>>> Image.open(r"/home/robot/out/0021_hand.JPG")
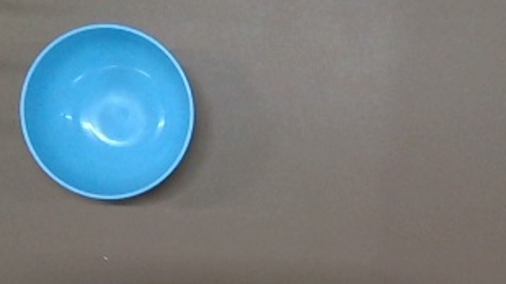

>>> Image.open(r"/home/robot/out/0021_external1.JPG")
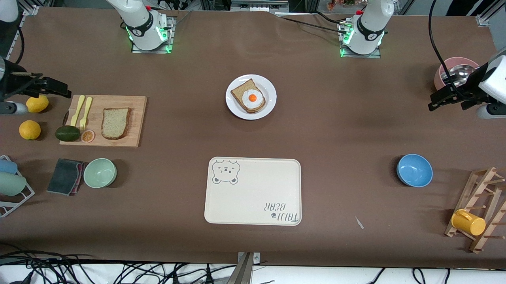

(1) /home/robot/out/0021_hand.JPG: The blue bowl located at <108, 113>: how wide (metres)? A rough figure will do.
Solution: The blue bowl located at <108, 113>: about 0.14 m.
